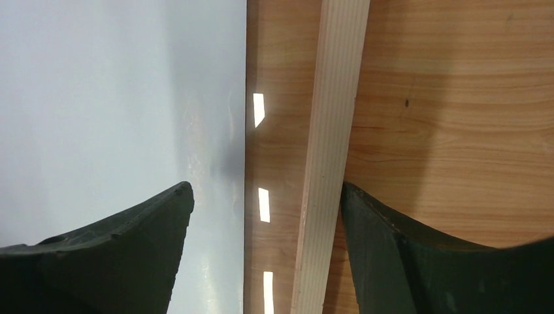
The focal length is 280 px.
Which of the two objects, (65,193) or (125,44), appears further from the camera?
(65,193)

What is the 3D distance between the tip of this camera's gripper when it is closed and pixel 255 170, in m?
0.018

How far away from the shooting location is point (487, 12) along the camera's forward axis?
0.112 metres

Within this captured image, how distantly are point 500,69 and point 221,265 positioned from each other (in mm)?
190

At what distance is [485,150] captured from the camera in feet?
0.417

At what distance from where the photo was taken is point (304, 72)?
139 mm

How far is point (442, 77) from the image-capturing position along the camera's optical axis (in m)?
0.123

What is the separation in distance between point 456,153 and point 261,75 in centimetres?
10.2

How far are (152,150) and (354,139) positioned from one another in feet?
0.411

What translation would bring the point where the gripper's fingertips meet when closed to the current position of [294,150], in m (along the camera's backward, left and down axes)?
(-0.004, -0.017, -0.021)

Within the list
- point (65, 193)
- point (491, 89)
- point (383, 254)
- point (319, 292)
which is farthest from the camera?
point (65, 193)

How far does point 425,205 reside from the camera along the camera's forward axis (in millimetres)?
142

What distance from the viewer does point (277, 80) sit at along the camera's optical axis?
0.144 meters

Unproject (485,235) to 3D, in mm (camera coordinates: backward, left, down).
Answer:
(-138, -105, 40)

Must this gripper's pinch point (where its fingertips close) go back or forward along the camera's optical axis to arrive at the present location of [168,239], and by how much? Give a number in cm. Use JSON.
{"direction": "back", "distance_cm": 3.0}

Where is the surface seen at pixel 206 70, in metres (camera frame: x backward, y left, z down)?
(-0.153, 0.037, -0.046)

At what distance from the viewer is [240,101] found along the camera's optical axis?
15.3cm

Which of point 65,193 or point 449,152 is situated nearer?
point 449,152

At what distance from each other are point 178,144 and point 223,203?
46 mm

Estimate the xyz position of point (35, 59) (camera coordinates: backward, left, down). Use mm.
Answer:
(-185, 159, -64)

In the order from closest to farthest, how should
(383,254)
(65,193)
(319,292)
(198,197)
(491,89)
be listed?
(383,254)
(491,89)
(319,292)
(198,197)
(65,193)

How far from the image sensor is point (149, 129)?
0.578ft

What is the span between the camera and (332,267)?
0.557 feet

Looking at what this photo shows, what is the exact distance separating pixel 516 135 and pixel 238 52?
134mm

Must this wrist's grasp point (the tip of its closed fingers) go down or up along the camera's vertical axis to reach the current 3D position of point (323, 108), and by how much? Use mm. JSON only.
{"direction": "up", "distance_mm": 39}

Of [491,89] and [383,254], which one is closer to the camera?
[383,254]

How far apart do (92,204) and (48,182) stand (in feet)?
0.143
